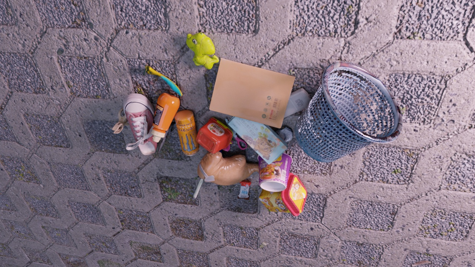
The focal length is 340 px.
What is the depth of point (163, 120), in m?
0.98
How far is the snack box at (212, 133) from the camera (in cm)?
103.3
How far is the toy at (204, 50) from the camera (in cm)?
90.2
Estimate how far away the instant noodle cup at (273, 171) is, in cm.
105.4
